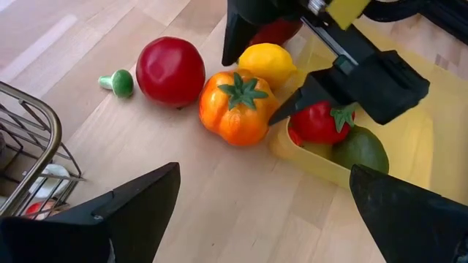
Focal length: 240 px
**Question:** What is the up/down distance the TCP must travel in the tool frame to align with the lemon seen at [267, 65]? Answer in millimetres.
**Answer:** Up by 37mm

**Question:** How far must the arm move sideways so the gripper is aligned with the lemon seen at [267, 65]? Answer in millimetres.
**Answer:** Right by 24mm

**Question:** How far should the end effector advance along its axis to be level with the lemon seen at [267, 65]? Answer in millimetres.
**Answer:** About 176mm

